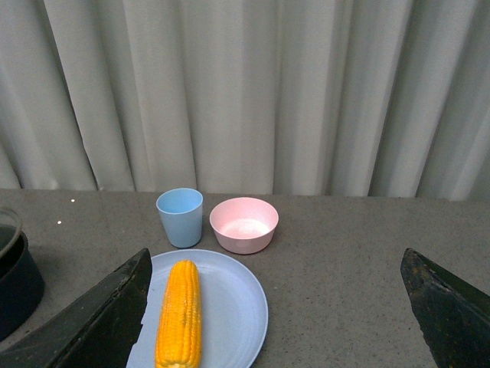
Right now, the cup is 40 centimeters from the gripper tips.
